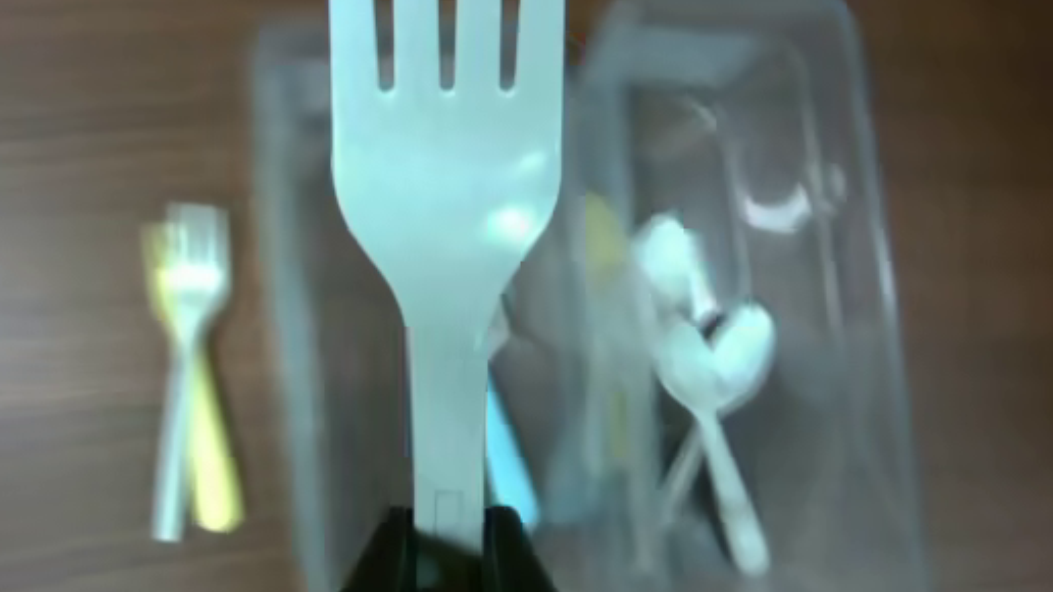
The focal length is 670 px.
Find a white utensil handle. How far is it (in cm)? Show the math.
Location: (747, 546)
Edges: (713, 412), (755, 574)
Apparent size = sqrt((755 - 713)^2 + (574 - 412)^2) = 167 px
Actual size ≈ 10.0 cm
Depth = focal length * actual size / apparent size = 670 * 10.0 / 167 = 40.1 cm
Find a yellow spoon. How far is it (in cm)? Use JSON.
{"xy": [213, 468], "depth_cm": 33.8}
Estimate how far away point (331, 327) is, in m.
0.359
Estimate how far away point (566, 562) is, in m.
0.371
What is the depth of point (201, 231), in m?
0.350
